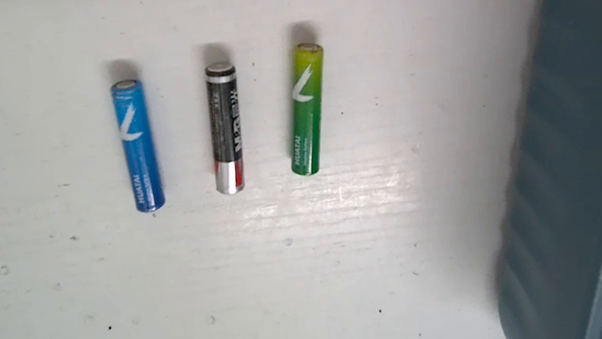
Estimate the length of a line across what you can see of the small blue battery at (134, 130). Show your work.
True span ≈ 4.4 cm
Edge pixels: (125, 81), (151, 211)
Apparent span = sqrt((151 - 125)^2 + (211 - 81)^2) = 133 px
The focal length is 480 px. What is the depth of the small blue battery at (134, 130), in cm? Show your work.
Depth = focal length * true span / apparent span = 480 * 4.4 / 133 = 15.9 cm
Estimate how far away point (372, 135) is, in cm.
17.8
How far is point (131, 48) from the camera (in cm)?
15.7
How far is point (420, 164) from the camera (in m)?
0.185
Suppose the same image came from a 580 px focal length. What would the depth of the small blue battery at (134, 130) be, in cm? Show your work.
Depth = focal length * true span / apparent span = 580 * 4.4 / 133 = 19.2 cm
